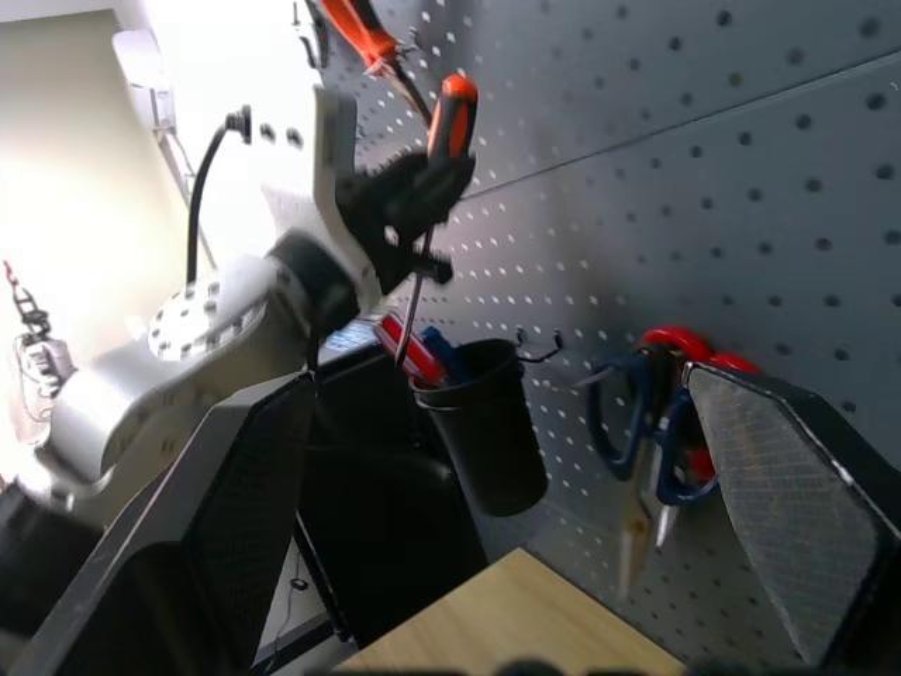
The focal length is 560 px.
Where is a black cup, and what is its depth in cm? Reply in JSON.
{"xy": [486, 424], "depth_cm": 37.7}
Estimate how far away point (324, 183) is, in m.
0.231
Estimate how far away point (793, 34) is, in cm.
19.6
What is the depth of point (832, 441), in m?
0.072
